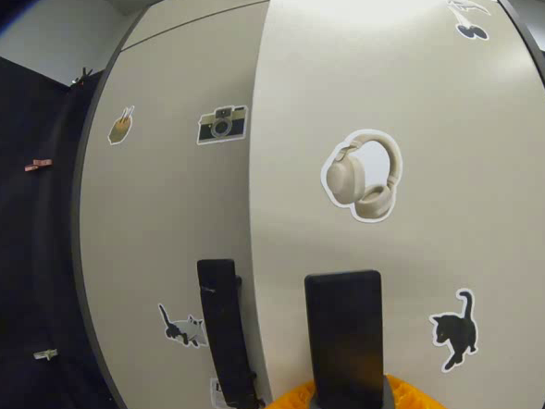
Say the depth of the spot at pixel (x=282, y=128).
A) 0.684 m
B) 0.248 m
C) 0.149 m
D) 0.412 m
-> C
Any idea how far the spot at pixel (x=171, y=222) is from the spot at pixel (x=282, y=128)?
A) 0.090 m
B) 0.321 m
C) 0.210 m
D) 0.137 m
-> D
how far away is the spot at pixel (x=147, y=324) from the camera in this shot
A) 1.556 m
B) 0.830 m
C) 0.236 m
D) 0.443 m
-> C
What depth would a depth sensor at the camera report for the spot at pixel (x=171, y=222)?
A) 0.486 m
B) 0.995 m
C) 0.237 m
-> C
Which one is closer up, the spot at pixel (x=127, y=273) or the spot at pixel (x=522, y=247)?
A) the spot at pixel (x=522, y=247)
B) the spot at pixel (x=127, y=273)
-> A
